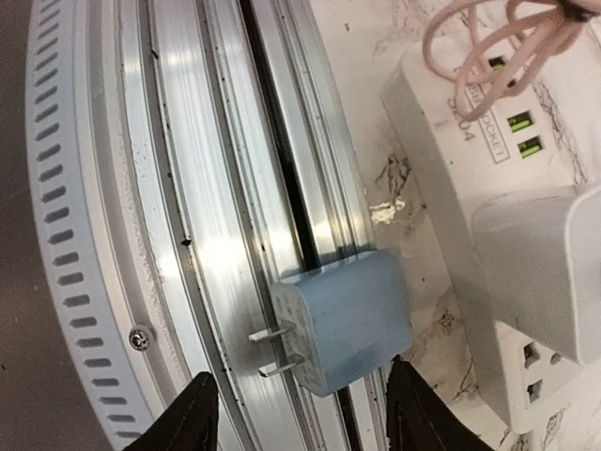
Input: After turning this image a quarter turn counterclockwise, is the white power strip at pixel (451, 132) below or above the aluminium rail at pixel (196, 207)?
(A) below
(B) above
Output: (B)
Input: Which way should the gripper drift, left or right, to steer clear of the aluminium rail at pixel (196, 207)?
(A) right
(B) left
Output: (A)
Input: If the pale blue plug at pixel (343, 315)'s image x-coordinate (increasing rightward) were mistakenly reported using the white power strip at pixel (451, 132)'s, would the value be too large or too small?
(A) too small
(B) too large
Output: (B)
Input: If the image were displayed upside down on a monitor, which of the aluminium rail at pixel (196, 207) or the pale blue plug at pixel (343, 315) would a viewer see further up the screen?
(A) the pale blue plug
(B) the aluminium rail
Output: (A)
